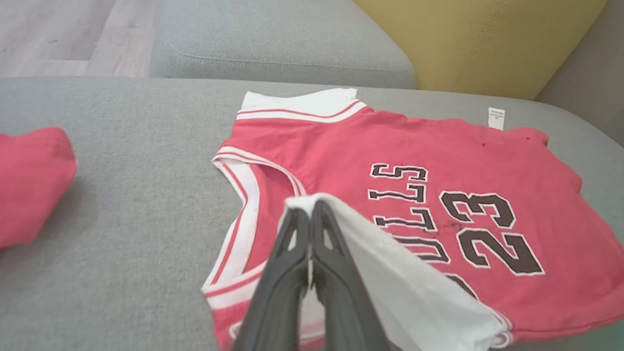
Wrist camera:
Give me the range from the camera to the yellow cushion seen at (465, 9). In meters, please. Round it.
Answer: It's about 0.62 meters away.
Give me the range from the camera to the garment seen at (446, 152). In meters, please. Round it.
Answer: It's about 0.36 meters away.
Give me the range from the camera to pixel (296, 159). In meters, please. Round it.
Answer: It's about 0.31 meters away.
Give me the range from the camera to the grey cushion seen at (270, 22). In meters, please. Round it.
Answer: It's about 0.63 meters away.
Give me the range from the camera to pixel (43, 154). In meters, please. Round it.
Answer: It's about 0.21 meters away.
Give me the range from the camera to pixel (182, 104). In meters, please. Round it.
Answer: It's about 0.36 meters away.
